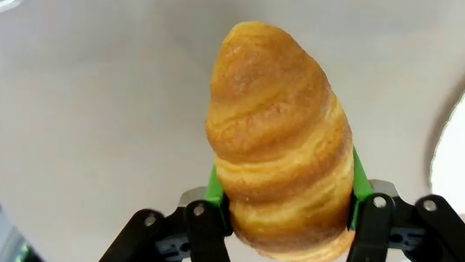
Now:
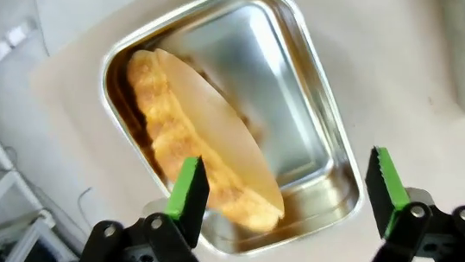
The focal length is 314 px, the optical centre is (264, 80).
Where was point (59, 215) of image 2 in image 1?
out of view
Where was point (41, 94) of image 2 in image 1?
out of view
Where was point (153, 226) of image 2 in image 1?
on the gripper
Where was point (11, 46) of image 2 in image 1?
out of view
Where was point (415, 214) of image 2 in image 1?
on the gripper
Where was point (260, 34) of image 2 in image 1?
out of view
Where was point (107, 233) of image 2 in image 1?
on the gripper
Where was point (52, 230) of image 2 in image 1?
out of view
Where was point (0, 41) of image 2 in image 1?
out of view
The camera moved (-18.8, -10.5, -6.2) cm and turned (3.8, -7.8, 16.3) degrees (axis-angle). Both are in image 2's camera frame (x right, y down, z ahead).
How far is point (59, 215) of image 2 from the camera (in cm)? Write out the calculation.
In image 1: out of view, so can't triangulate
Depth ≈ 130.9 cm
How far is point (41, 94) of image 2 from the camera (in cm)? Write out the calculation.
In image 1: out of view, so can't triangulate
Depth ≈ 22.7 cm
